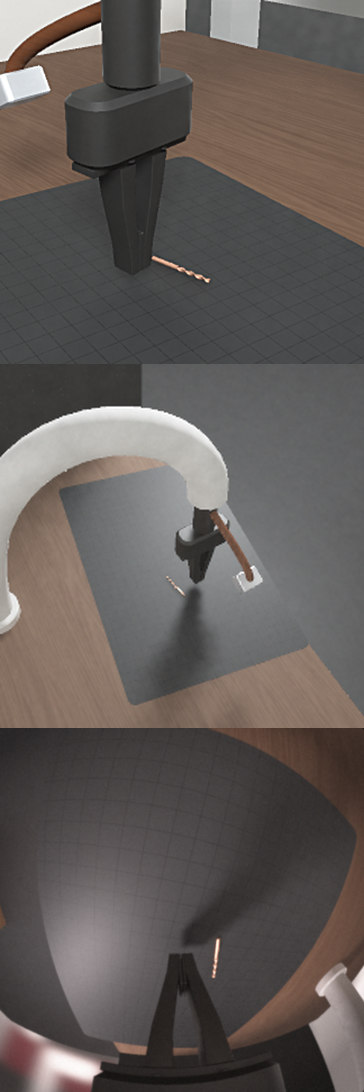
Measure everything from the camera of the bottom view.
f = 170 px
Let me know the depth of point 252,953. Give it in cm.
17.8 cm
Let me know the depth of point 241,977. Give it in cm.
19.6 cm
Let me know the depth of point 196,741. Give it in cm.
7.9 cm
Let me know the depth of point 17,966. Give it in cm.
111.7 cm
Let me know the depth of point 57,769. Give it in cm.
7.2 cm
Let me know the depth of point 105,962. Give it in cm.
16.3 cm
